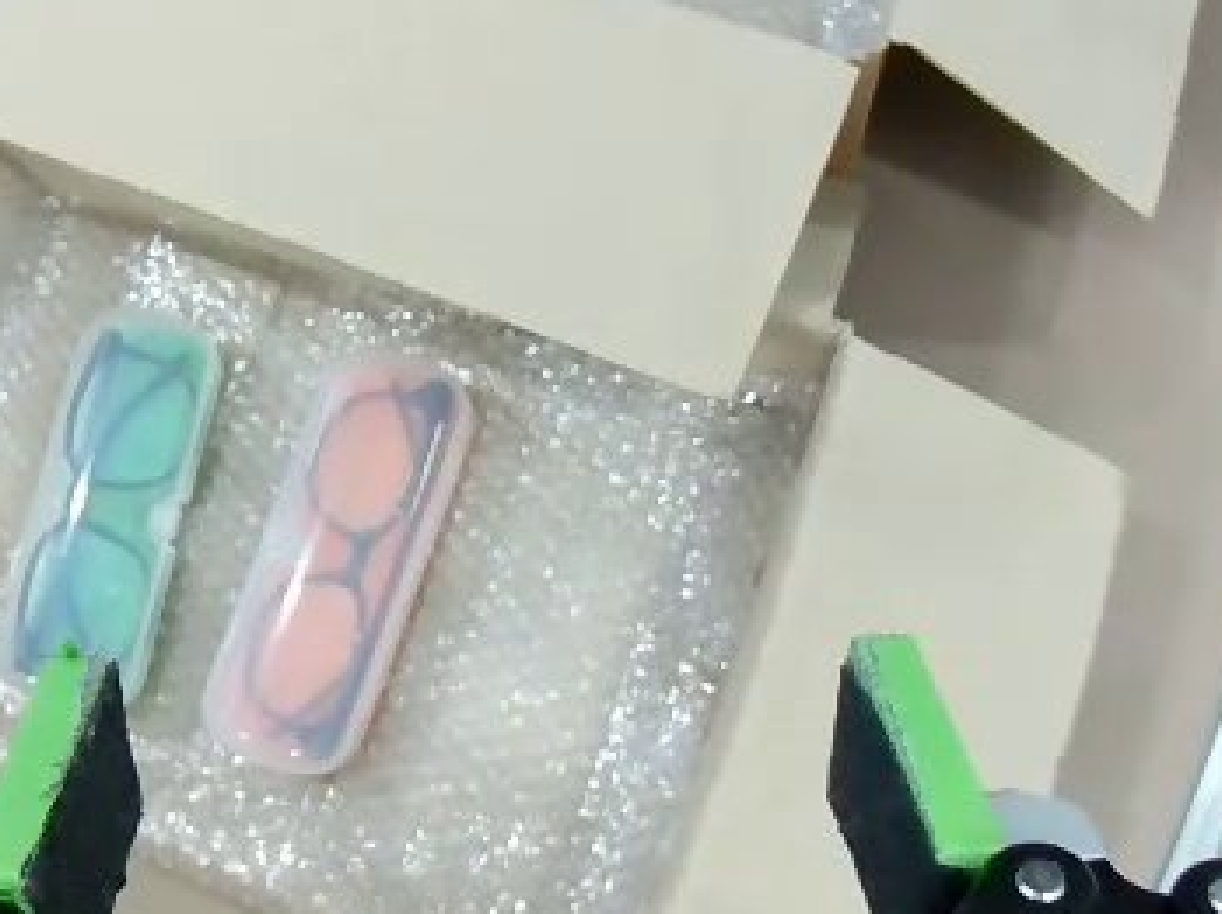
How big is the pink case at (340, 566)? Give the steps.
Physical size: about 17.0 cm
Edges: (265, 766), (417, 363)
Size in the image = sqrt((417 - 265)^2 + (766 - 363)^2) = 431 px
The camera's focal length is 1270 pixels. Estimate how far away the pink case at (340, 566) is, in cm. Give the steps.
Depth = focal length * physical size / size in the image = 1270 * 17.0 / 431 = 50.1 cm
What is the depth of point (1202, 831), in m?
0.505
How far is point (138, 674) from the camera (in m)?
0.488
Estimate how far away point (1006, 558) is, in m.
0.368
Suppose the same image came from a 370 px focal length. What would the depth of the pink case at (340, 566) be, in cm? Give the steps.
Depth = focal length * physical size / size in the image = 370 * 17.0 / 431 = 14.6 cm
